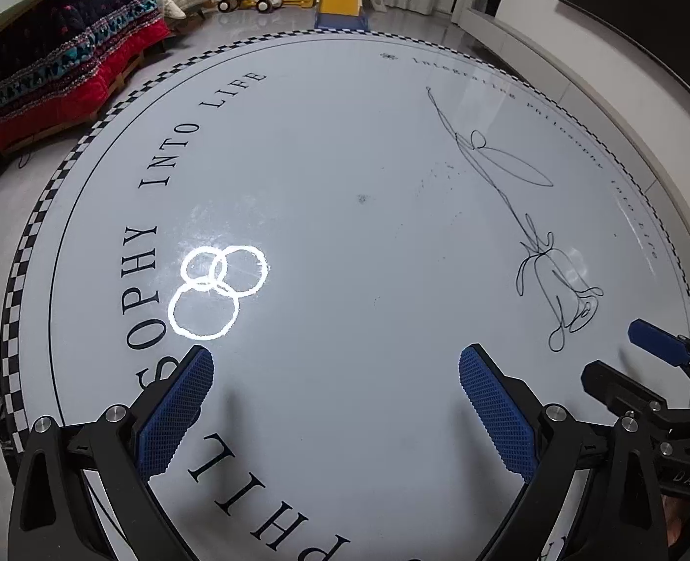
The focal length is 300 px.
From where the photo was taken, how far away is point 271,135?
0.685ft

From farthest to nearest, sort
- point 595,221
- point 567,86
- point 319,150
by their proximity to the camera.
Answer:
point 567,86, point 595,221, point 319,150

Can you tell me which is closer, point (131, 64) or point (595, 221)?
point (595, 221)

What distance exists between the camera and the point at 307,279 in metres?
0.155

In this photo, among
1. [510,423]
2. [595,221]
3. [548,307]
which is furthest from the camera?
[595,221]

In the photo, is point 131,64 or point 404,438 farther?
point 131,64

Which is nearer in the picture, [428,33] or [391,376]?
[391,376]

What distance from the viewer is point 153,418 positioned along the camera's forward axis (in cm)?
6.5

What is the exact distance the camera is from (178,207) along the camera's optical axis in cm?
16.5

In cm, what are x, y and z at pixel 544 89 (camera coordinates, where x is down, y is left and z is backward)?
(-99.1, -105.8, -110.4)

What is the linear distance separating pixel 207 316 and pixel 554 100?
172.8cm

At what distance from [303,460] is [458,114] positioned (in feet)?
1.072

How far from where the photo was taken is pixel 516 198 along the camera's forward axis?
21.7 centimetres

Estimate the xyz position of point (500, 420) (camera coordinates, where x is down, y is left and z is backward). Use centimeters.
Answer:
(4.3, -4.8, -7.7)

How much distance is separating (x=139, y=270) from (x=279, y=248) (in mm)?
83

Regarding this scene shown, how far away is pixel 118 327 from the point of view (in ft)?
0.411

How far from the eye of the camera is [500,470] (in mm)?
118

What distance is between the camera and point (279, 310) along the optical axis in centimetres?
14.5

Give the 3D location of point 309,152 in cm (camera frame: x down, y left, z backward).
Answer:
(-9.1, 2.5, -20.3)

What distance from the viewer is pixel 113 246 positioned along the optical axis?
146 mm

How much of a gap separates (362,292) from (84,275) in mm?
167

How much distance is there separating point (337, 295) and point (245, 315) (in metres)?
0.047

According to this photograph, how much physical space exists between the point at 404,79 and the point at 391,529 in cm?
39.6
